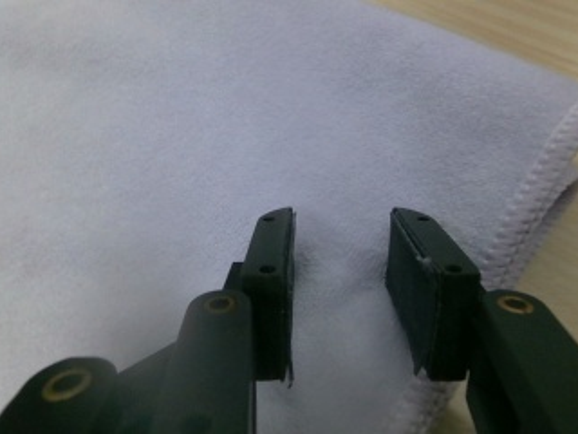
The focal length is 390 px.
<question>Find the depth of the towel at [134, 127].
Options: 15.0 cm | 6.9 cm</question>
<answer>15.0 cm</answer>
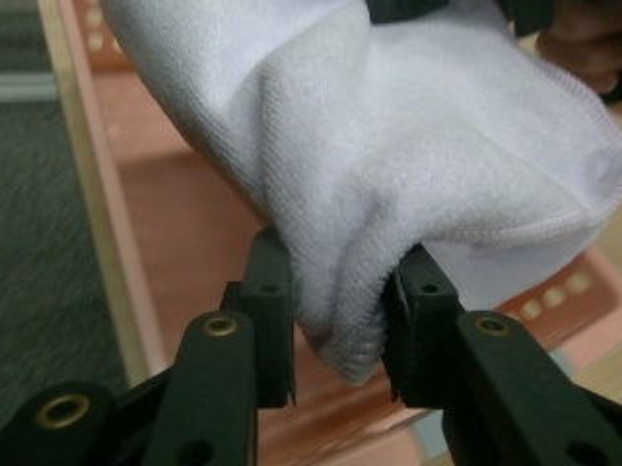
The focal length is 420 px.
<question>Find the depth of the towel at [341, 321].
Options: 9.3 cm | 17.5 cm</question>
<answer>9.3 cm</answer>
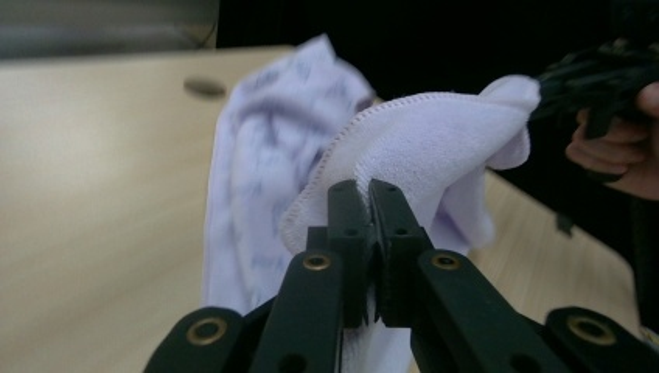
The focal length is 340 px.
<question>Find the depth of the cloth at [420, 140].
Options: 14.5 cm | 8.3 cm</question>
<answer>14.5 cm</answer>
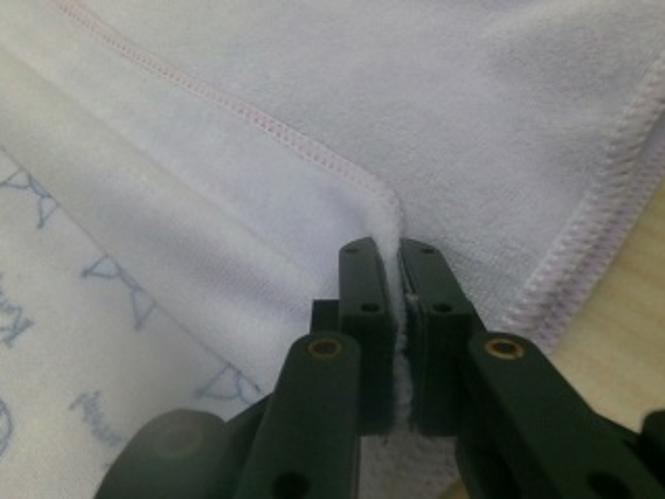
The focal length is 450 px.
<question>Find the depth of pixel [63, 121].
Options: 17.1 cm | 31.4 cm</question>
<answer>17.1 cm</answer>
